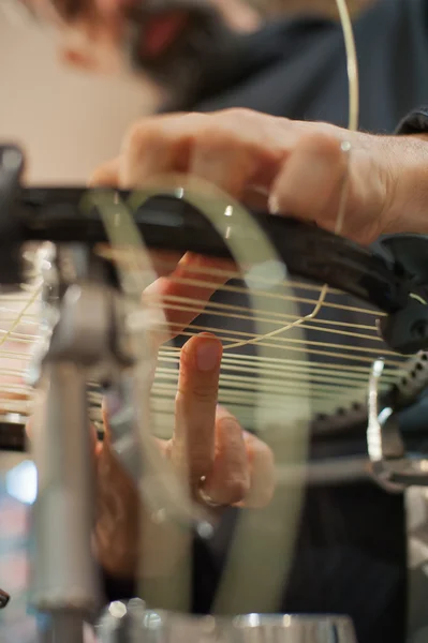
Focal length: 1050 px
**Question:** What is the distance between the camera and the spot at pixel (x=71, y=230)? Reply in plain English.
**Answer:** The camera is 0.46 m from the spot at pixel (x=71, y=230).

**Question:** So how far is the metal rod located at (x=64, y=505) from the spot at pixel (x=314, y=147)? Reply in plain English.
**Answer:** Roughly 0.20 m.

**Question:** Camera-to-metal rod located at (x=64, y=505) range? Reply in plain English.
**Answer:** The depth is 0.45 m.

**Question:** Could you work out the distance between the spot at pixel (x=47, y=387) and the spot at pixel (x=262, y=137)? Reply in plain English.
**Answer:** 0.16 m or so.

